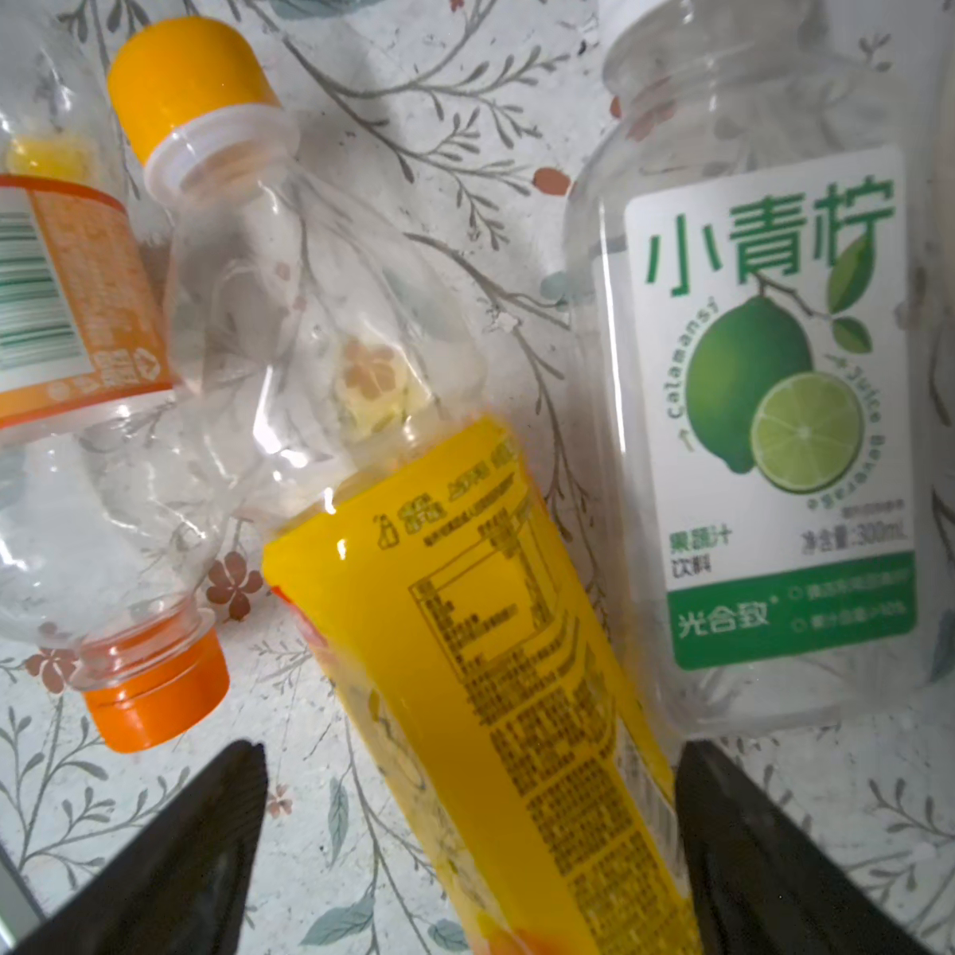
### If a spotlight sweeping sideways lit the lime-juice bottle @ (769, 415) first and then the yellow-labelled bottle @ (462, 619), which way was it moving, right or left?
left

### If the lime-juice bottle @ (769, 415) stays put and the yellow-labelled bottle @ (462, 619) is nudged so they separate, which way is the yellow-labelled bottle @ (462, 619) nudged, right or left, as the camera sees it?
left

